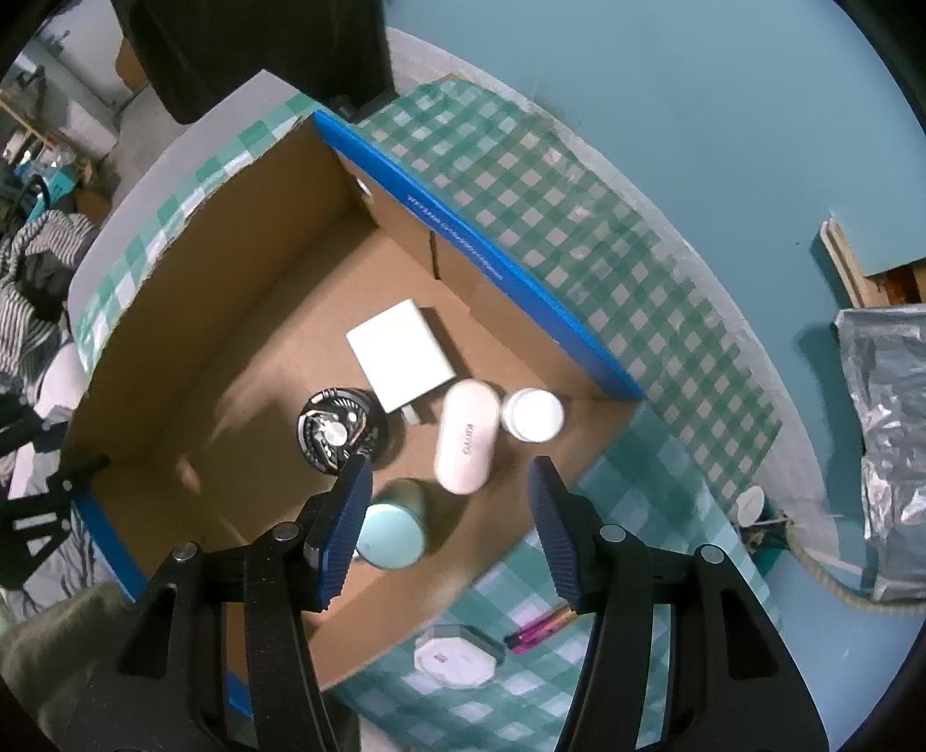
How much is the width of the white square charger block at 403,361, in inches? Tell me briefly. The breadth of the white square charger block at 403,361 is about 1.9 inches.
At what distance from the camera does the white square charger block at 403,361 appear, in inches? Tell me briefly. From the lens, the white square charger block at 403,361 is about 8.5 inches away.
